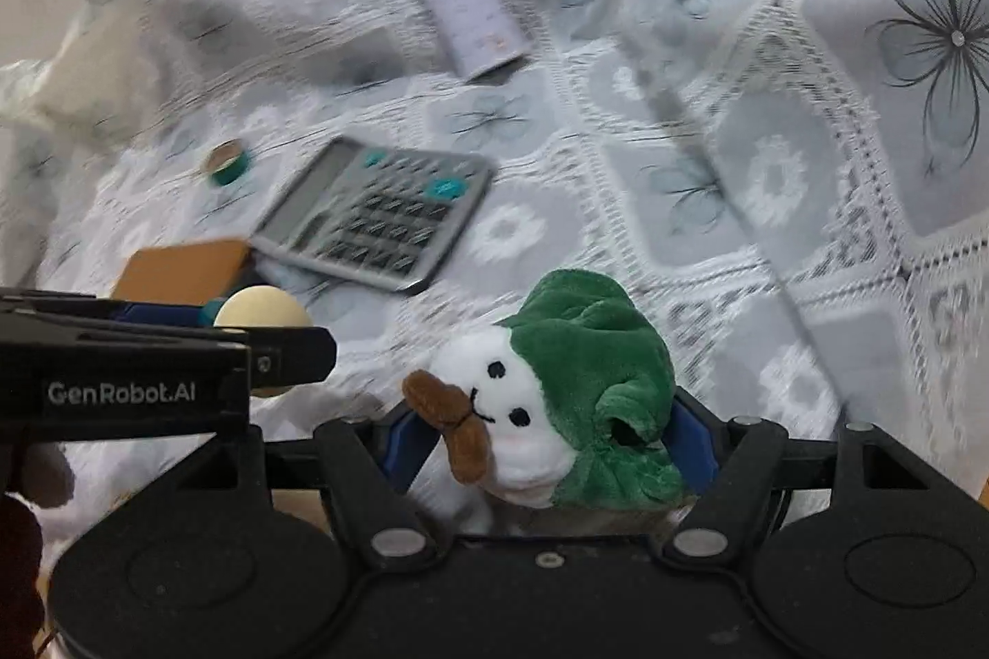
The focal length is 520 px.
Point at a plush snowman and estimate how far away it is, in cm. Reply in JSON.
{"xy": [548, 405], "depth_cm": 11.8}
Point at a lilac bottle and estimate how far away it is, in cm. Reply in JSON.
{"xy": [479, 35], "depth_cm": 39.6}
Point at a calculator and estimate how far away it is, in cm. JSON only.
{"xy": [376, 216], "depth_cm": 31.4}
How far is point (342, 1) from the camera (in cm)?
41.1
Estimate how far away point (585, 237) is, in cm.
27.6
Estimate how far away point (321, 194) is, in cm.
33.4
